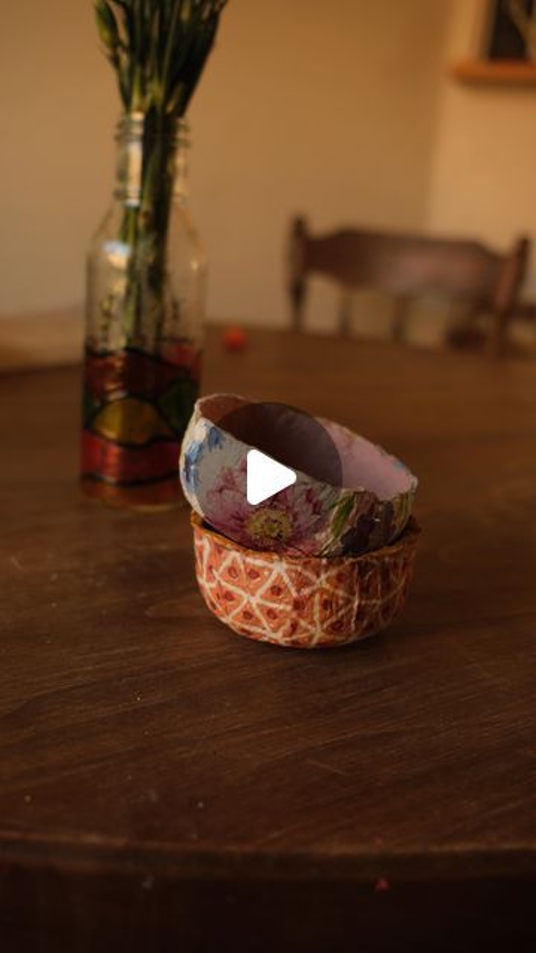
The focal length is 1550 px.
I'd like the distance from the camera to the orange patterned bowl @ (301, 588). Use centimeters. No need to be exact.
~79 centimeters

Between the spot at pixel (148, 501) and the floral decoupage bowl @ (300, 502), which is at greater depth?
the spot at pixel (148, 501)

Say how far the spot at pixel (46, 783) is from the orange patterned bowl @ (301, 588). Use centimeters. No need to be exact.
~17 centimeters

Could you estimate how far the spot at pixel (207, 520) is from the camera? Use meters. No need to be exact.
~0.81 meters

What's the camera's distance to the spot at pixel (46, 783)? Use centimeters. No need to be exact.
~69 centimeters

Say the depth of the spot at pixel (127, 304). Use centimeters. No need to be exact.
~100 centimeters

